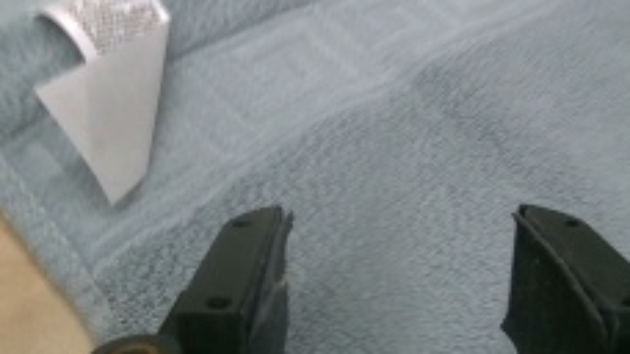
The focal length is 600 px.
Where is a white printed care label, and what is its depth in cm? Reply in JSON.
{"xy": [100, 98], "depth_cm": 16.3}
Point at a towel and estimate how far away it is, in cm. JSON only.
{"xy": [462, 51], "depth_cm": 20.9}
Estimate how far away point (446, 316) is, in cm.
15.5
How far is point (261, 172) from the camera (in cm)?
16.5
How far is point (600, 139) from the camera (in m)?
0.199
